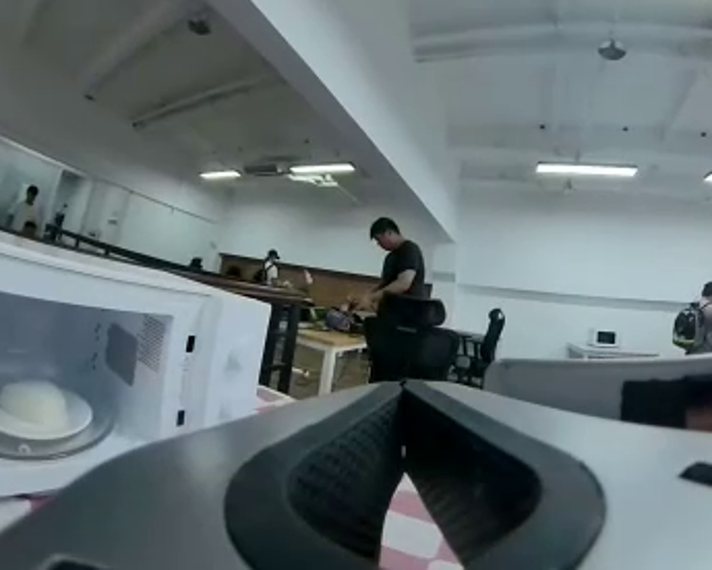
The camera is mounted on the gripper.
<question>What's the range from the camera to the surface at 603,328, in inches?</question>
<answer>Its depth is about 144.7 in.</answer>
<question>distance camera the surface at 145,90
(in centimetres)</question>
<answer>Maybe 394.1 cm.</answer>
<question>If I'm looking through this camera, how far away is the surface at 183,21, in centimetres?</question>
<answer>Somewhere near 250.5 cm.</answer>
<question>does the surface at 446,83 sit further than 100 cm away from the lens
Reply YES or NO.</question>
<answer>YES</answer>
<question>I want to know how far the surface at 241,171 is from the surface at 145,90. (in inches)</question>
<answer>I get 82.9 in.</answer>
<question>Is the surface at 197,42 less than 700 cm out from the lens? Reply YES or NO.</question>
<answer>YES</answer>
